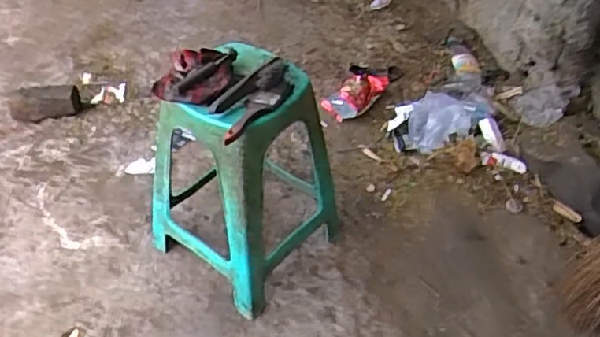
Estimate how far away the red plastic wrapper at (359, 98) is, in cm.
190.5
